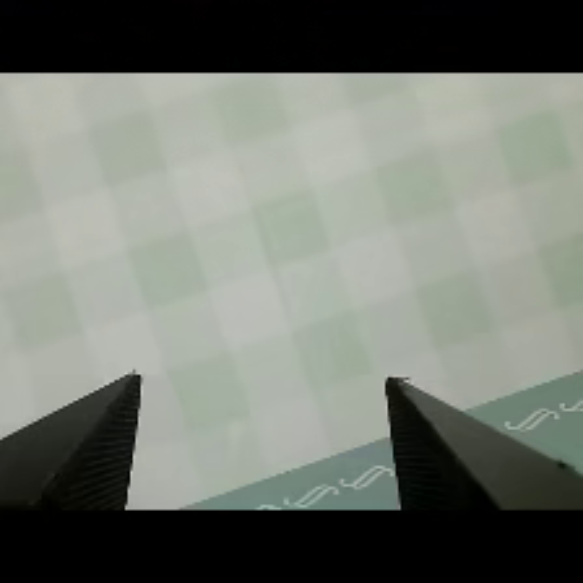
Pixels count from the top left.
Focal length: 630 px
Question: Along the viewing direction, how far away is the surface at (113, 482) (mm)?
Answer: Approximately 105 millimeters.

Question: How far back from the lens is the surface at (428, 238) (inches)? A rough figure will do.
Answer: Approximately 15 inches.

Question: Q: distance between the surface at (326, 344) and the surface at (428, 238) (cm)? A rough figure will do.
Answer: Roughly 9 centimeters.

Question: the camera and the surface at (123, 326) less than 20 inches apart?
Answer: Yes

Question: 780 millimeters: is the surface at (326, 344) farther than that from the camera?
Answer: No

